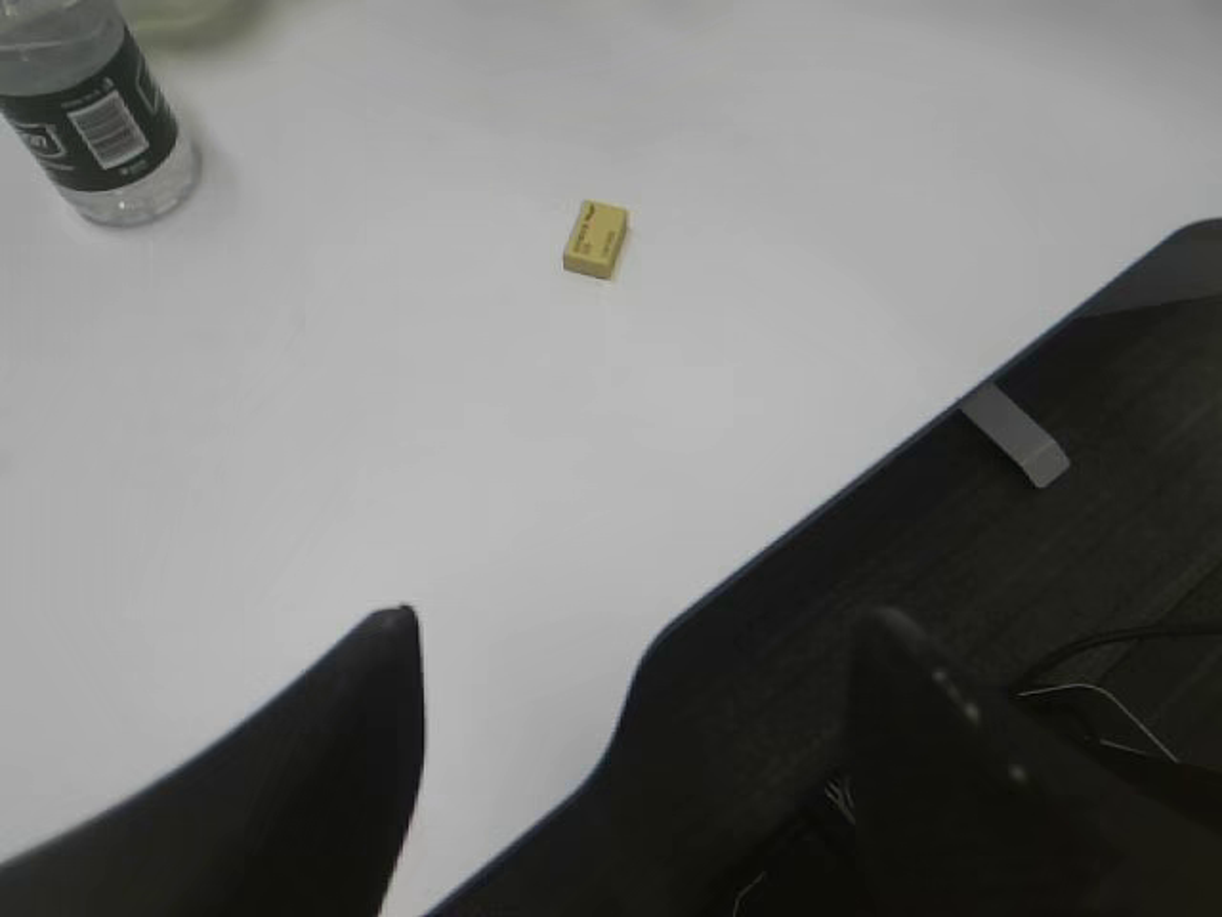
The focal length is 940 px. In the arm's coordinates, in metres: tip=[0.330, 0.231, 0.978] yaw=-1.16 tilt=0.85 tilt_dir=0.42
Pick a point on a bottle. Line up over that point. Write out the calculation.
Bottle: at (86, 106)
Going straight down, the gripper lands at: (619, 893)
Error right in the picture: about -0.197 m
Error up in the picture: about 0.235 m
Picture right, in the arm's axes = (cos(yaw), sin(yaw)) = (cos(-1.16), sin(-1.16)) = (0.399, -0.917)
Picture up, in the arm's axes = (-sin(yaw), cos(yaw)) = (0.917, 0.399)
Move = error right * picture right + error up * picture up = -0.197 * (0.399, -0.917) + 0.235 * (0.917, 0.399) = (0.137, 0.274) m
Goal = tip + move = (0.330, 0.231) + (0.137, 0.274) = (0.467, 0.505) m
Length of the move = sqrt(0.137^2 + 0.274^2) = 0.306 m
Lined up already (within 0.02 m)? 0.306 >= 0.02, so no
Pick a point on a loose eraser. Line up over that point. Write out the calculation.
Loose eraser: at (598, 239)
Going straight down, the gripper lands at: (619, 893)
Error right in the picture: about -0.011 m
Error up in the picture: about 0.230 m
Picture right, in the arm's axes = (cos(yaw), sin(yaw)) = (cos(-1.16), sin(-1.16)) = (0.399, -0.917)
Picture up, in the arm's axes = (-sin(yaw), cos(yaw)) = (0.917, 0.399)
Move = error right * picture right + error up * picture up = -0.011 * (0.399, -0.917) + 0.230 * (0.917, 0.399) = (0.207, 0.102) m
Goal = tip + move = (0.330, 0.231) + (0.207, 0.102) = (0.537, 0.333) m
Length of the move = sqrt(0.207^2 + 0.102^2) = 0.231 m
Lined up already (within 0.02 m)? 0.231 >= 0.02, so no
